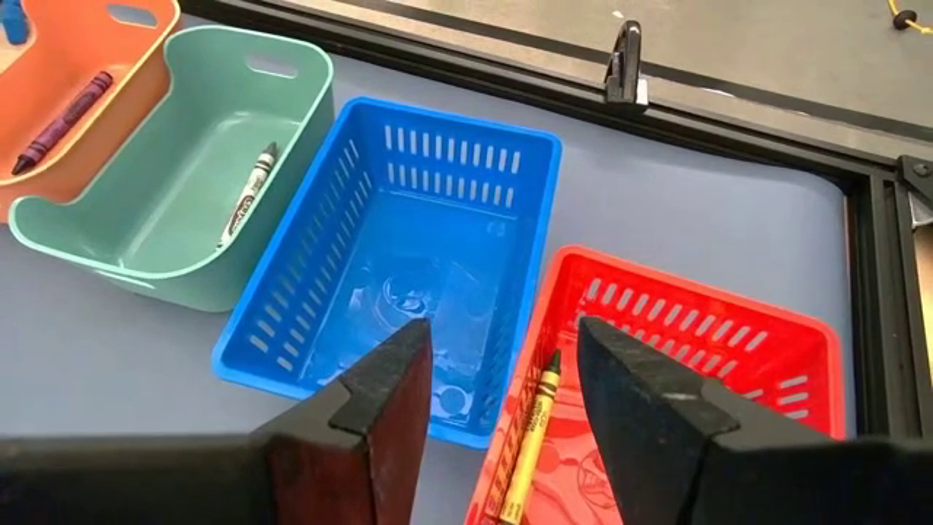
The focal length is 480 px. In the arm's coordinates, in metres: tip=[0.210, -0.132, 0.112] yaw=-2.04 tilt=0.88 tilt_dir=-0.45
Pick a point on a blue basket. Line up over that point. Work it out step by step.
Blue basket: pixel (406, 242)
Where the gripper would land: (500, 409)
Offset right in the image ≈ -0.047 m
Offset up in the image ≈ 0.103 m
Image right, in the arm's axes = (cos(yaw), sin(yaw)) = (cos(-2.04), sin(-2.04)) = (-0.452, -0.892)
Image up, in the arm's axes = (-sin(yaw), cos(yaw)) = (0.892, -0.452)
Move = offset right × image right + offset up × image up = -0.047 × (-0.452, -0.892) + 0.103 × (0.892, -0.452) = (0.113, -0.005) m
Target = tip + move = (0.210, -0.132) + (0.113, -0.005) = (0.323, -0.137) m
Distance to move = √(0.113² + (-0.005)²) = 0.113 m
Lined up before moving (within 0.02 m)? 0.113 ≥ 0.02, so no
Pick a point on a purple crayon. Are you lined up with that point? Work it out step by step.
Purple crayon: pixel (44, 143)
Where the gripper would land: (500, 409)
Offset right in the image ≈ -0.267 m
Offset up in the image ≈ 0.163 m
Image right, in the arm's axes = (cos(yaw), sin(yaw)) = (cos(-2.04), sin(-2.04)) = (-0.452, -0.892)
Image up, in the arm's axes = (-sin(yaw), cos(yaw)) = (0.892, -0.452)
Move = offset right × image right + offset up × image up = -0.267 × (-0.452, -0.892) + 0.163 × (0.892, -0.452) = (0.266, 0.164) m
Target = tip + move = (0.210, -0.132) + (0.266, 0.164) = (0.476, 0.032) m
Distance to move = √(0.266² + 0.164²) = 0.312 m
Lined up (within 0.02 m)? 0.312 ≥ 0.02, so no
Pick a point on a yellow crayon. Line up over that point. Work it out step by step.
Yellow crayon: pixel (519, 486)
Where the gripper would land: (500, 409)
Offset right in the image ≈ 0.010 m
Offset up in the image ≈ -0.021 m
Image right, in the arm's axes = (cos(yaw), sin(yaw)) = (cos(-2.04), sin(-2.04)) = (-0.452, -0.892)
Image up, in the arm's axes = (-sin(yaw), cos(yaw)) = (0.892, -0.452)
Move = offset right × image right + offset up × image up = 0.010 × (-0.452, -0.892) + (-0.021) × (0.892, -0.452) = (-0.023, 0.001) m
Target = tip + move = (0.210, -0.132) + (-0.023, 0.001) = (0.187, -0.131) m
Distance to move = √((-0.023)² + 0.001²) = 0.023 m
Lined up before moving (within 0.02 m)? 0.023 ≥ 0.02, so no
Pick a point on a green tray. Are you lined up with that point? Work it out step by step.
Green tray: pixel (137, 231)
Where the gripper would land: (500, 409)
Offset right in the image ≈ -0.192 m
Offset up in the image ≈ 0.104 m
Image right, in the arm's axes = (cos(yaw), sin(yaw)) = (cos(-2.04), sin(-2.04)) = (-0.452, -0.892)
Image up, in the arm's axes = (-sin(yaw), cos(yaw)) = (0.892, -0.452)
Move = offset right × image right + offset up × image up = -0.192 × (-0.452, -0.892) + 0.104 × (0.892, -0.452) = (0.180, 0.124) m
Target = tip + move = (0.210, -0.132) + (0.180, 0.124) = (0.390, -0.008) m
Distance to move = √(0.180² + 0.124²) = 0.219 m
Lined up (within 0.02 m)? 0.219 ≥ 0.02, so no
